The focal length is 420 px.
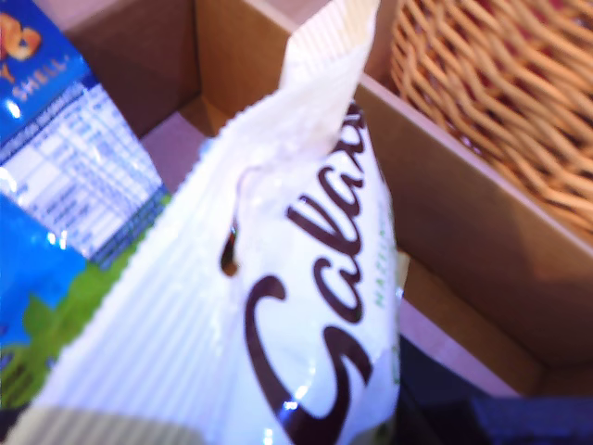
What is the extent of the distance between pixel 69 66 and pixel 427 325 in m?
0.15

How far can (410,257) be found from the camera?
0.18 m

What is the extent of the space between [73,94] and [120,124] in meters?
0.01

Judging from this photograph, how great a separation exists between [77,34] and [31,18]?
1.5 centimetres

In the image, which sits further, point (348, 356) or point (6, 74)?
point (6, 74)

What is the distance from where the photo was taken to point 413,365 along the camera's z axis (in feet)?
0.30

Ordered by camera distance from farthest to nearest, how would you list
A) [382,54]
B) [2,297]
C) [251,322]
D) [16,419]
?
[382,54]
[2,297]
[251,322]
[16,419]

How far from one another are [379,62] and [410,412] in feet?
0.61

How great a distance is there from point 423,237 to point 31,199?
0.439 feet

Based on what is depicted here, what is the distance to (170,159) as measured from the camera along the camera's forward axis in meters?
0.18

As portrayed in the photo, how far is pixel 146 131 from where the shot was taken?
18.3 cm

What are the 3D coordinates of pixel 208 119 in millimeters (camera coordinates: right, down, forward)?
(-43, -50, 192)

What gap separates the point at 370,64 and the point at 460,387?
0.18m

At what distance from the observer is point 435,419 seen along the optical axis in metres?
0.07

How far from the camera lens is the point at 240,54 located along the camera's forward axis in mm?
157

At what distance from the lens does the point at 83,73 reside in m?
0.12

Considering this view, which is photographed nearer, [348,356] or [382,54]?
[348,356]

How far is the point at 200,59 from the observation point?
17.7 cm

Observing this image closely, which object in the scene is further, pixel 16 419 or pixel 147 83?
pixel 147 83

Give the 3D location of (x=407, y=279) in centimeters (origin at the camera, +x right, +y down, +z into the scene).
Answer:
(4.4, 2.2, 17.7)

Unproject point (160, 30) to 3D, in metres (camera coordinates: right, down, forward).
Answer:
(-0.051, -0.071, 0.151)

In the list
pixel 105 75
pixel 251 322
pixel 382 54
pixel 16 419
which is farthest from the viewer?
pixel 382 54

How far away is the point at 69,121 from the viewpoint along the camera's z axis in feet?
0.39
